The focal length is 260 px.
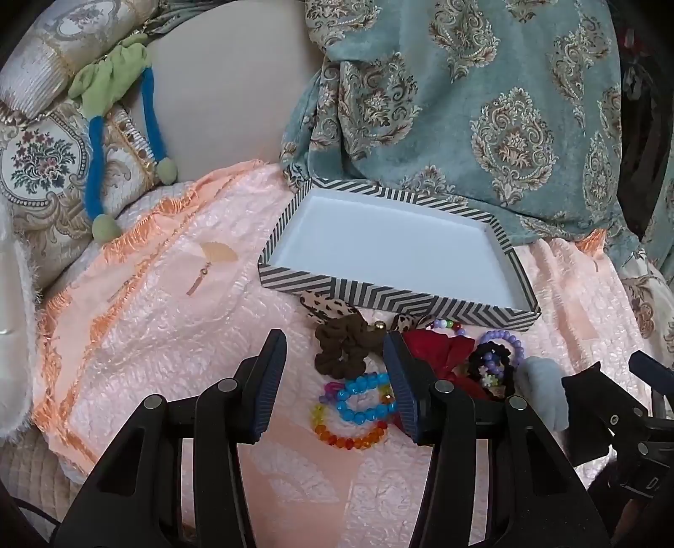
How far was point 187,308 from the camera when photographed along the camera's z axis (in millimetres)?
260

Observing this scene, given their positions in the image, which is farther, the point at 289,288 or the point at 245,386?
the point at 289,288

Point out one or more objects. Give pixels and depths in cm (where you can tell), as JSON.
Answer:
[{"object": "teal patterned blanket", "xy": [464, 93], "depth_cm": 36.9}, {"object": "embroidered cushion", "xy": [41, 168]}, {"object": "purple bead bracelet", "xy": [505, 341]}, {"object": "green-blue fabric toy", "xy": [113, 96]}, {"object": "empty striped box", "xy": [379, 297], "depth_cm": 25.3}, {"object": "black crochet band", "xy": [490, 367]}]

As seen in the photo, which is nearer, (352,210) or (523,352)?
(523,352)

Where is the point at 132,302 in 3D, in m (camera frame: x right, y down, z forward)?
(-0.256, 0.033, 0.257)

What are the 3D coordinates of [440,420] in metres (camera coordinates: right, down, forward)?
(0.031, 0.042, 0.064)

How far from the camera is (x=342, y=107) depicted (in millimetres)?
389

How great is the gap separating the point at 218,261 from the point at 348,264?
172 mm

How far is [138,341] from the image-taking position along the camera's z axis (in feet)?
0.711

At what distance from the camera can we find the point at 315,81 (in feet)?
1.305

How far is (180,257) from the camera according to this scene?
1.047ft

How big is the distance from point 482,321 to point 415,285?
0.092 meters

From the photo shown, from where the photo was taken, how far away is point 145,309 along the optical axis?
251 millimetres

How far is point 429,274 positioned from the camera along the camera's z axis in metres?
0.316

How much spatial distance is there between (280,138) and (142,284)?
0.425m

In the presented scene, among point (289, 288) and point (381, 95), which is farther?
point (381, 95)

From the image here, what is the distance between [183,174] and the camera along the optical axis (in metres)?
0.601

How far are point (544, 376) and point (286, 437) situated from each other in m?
0.236
